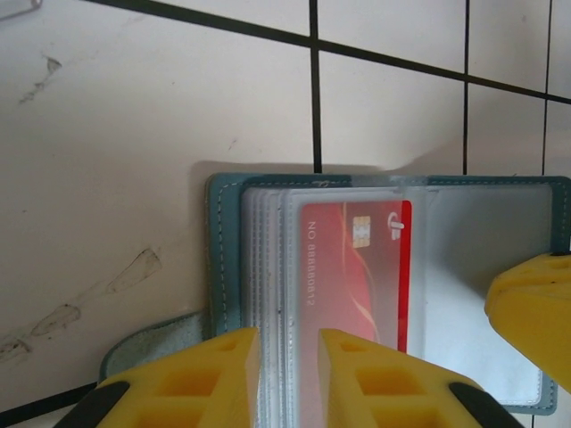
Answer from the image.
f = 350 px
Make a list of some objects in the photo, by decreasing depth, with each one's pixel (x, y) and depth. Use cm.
red bank card: [354, 264], 12.2 cm
teal card holder: [224, 191], 10.2 cm

